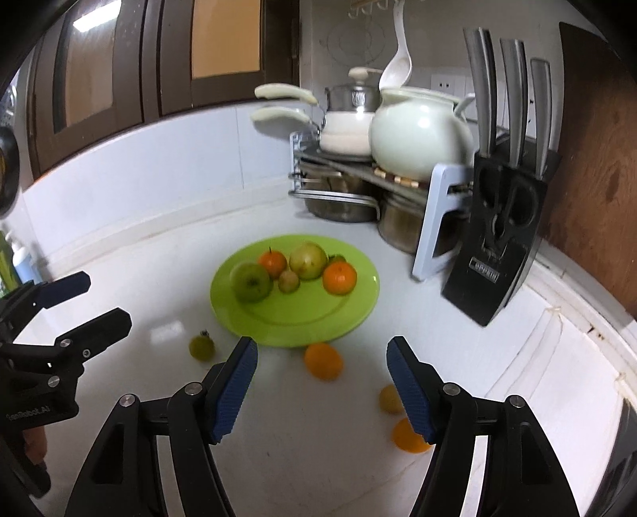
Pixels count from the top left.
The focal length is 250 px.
Query: the depth at the green fruit seen at (x=251, y=282)?
a: 128 millimetres
b: 59 millimetres
c: 280 millimetres
Result: c
Query: Any idea how wide the green fruit seen at (x=251, y=282) is?
a: 105 millimetres
b: 230 millimetres
c: 22 millimetres
d: 48 millimetres
Result: d
Query: Camera-to-smooth orange oval fruit seen at (x=339, y=277) range?
a: 174 millimetres
b: 294 millimetres
c: 61 millimetres
d: 103 millimetres
Result: b
Query: check: width of the smooth orange oval fruit seen at (x=339, y=277) < 20 millimetres?
a: No
b: Yes
Result: a
